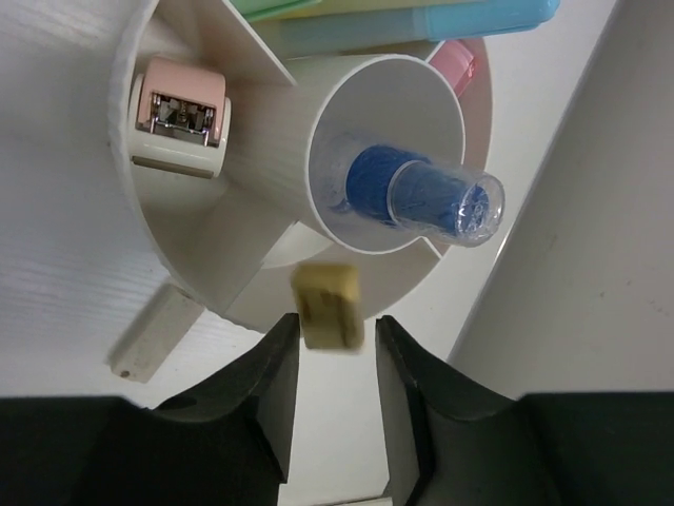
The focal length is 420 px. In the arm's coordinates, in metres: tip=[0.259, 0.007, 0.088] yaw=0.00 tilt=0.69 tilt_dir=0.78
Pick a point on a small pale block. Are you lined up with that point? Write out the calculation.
Small pale block: at (326, 289)
Spot straight below the gripper: (336, 318)
Gap right in the image ≈ -0.006 m
Gap up in the image ≈ 0.016 m
Image right, in the arm's axes = (cos(yaw), sin(yaw)) = (cos(0.00), sin(0.00)) = (1.000, 0.000)
Image up, in the arm's axes = (-sin(yaw), cos(yaw)) = (0.000, 1.000)
Move = gap right × image right + gap up × image up = -0.006 × (1.000, 0.000) + 0.016 × (0.000, 1.000) = (-0.006, 0.016) m
Target = tip + move = (0.259, 0.007) + (-0.006, 0.016) = (0.253, 0.023) m
Length of the move = √((-0.006)² + 0.016²) = 0.017 m
Lined up (within 0.02 m)? 0.017 < 0.02, so yes
